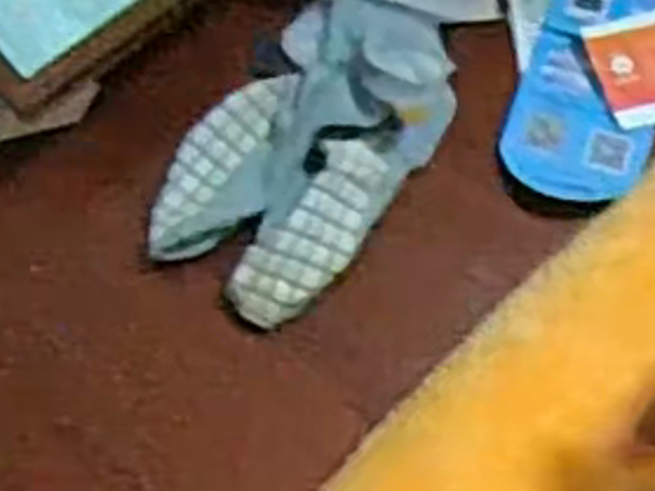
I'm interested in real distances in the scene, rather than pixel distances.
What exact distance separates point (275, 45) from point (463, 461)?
7.88 inches

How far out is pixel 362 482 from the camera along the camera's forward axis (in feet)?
1.745

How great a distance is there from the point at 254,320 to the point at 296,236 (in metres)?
0.038

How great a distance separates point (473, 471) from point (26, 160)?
22.5 cm

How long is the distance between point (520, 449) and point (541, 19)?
20.3cm

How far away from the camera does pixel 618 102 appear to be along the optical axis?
614mm

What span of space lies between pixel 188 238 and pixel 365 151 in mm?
80

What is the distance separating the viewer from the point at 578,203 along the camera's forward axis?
0.607m

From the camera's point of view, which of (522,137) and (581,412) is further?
(522,137)

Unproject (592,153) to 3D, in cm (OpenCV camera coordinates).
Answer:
(11.2, -3.9, 60.4)

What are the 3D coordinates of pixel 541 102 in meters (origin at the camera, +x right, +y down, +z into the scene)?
(0.092, -0.061, 0.609)

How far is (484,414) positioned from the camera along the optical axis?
0.532m

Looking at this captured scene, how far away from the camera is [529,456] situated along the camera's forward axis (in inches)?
20.71

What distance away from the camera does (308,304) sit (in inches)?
22.58

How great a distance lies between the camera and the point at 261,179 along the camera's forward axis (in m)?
0.584

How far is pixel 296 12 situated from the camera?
61.4 cm

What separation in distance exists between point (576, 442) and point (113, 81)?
24.0 centimetres

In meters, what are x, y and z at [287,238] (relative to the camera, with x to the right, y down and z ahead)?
(-0.016, -0.003, 0.565)

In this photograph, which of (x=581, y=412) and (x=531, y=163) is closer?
(x=581, y=412)

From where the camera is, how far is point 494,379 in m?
0.538
